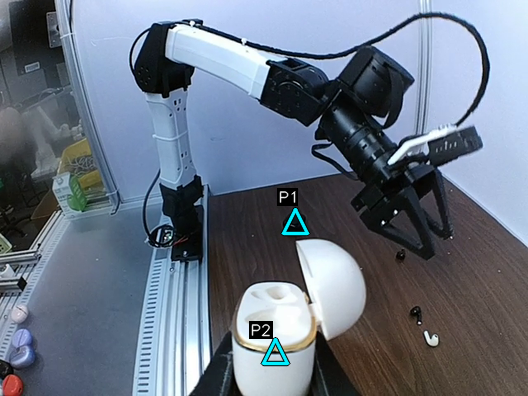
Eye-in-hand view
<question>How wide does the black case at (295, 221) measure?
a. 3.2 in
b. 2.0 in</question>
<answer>b</answer>
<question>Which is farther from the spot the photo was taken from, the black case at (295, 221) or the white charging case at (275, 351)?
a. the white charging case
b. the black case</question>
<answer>b</answer>
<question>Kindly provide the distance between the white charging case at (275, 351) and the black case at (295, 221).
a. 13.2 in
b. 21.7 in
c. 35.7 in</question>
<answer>b</answer>
